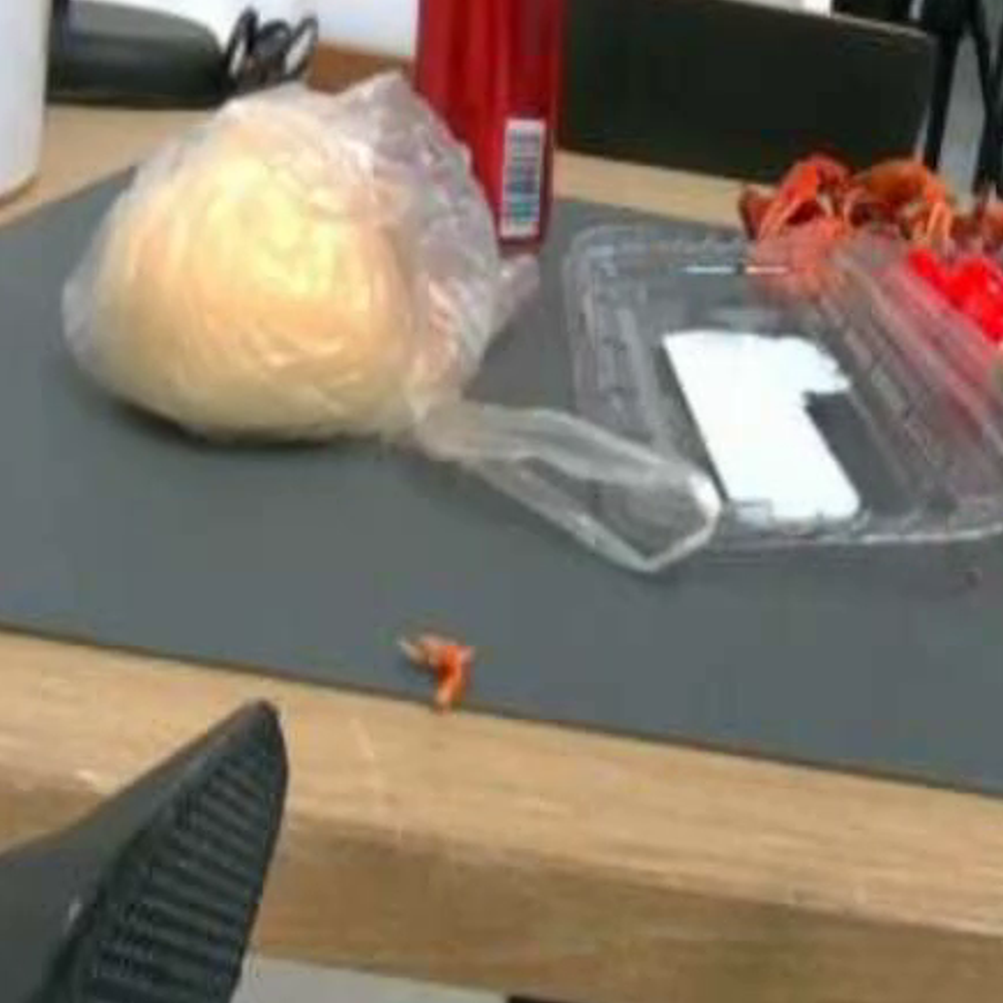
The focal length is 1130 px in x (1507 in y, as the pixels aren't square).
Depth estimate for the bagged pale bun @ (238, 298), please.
25.9 cm
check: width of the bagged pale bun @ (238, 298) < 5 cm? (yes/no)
no
